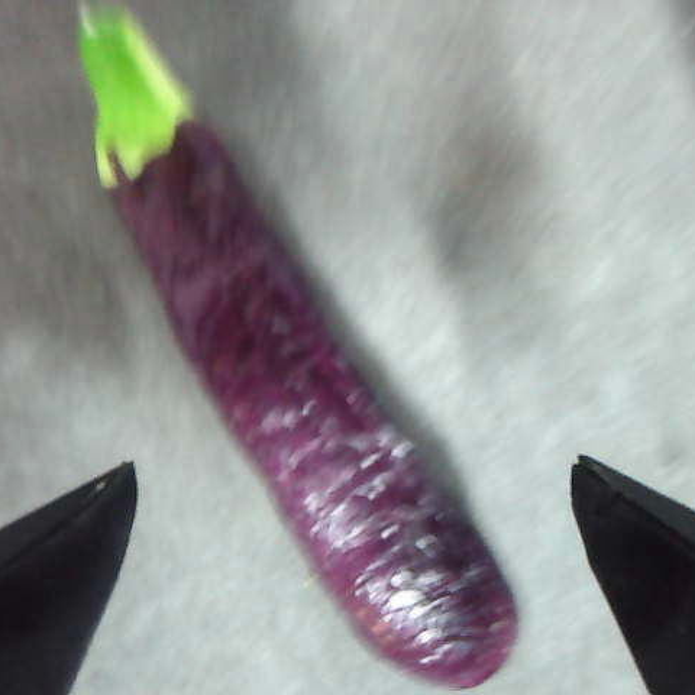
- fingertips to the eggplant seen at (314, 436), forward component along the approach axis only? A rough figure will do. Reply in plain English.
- Projected onto the approach axis, the distance from the fingertips to the eggplant seen at (314, 436) comes to 0.02 m.
